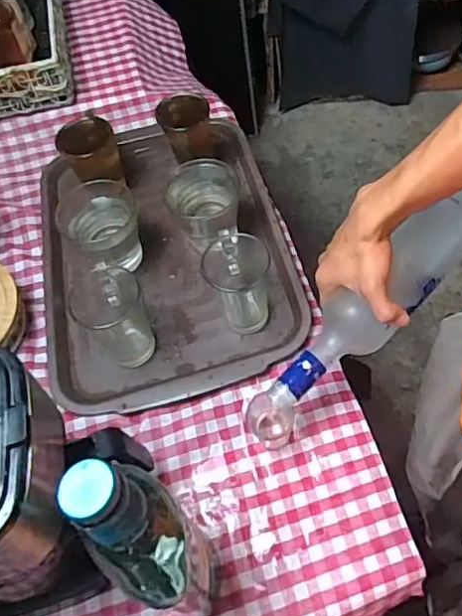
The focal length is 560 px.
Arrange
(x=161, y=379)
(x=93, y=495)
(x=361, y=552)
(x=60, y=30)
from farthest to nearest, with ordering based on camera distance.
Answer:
(x=60, y=30)
(x=161, y=379)
(x=361, y=552)
(x=93, y=495)

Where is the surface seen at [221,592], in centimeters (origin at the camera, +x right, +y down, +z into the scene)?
(-0.3, 24.8, 55.8)

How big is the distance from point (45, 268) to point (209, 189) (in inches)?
9.32

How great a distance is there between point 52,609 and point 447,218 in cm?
52.7

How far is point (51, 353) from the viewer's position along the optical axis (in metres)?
0.689

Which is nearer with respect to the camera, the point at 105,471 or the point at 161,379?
the point at 105,471

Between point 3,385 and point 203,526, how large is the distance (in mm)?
271

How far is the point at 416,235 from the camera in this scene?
56.6cm

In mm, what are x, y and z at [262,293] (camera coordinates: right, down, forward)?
(43, -25, 679)

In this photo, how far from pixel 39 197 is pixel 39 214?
3.4 cm

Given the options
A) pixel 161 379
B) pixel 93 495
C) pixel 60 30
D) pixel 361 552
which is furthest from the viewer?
pixel 60 30

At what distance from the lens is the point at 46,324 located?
71.8 centimetres

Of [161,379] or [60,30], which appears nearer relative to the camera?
[161,379]

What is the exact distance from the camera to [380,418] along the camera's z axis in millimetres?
1282

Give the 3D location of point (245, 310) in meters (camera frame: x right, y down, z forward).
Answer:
(0.022, -0.005, 0.670)

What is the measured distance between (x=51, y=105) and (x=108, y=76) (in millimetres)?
106

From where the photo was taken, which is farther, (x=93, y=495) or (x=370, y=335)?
(x=370, y=335)

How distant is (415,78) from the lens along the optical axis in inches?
67.93

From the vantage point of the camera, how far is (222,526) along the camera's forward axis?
1.909 ft

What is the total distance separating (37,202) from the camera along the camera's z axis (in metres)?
0.810

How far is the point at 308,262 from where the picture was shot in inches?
59.93

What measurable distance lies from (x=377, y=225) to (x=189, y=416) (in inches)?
11.30

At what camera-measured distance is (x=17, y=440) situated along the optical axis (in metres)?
0.385
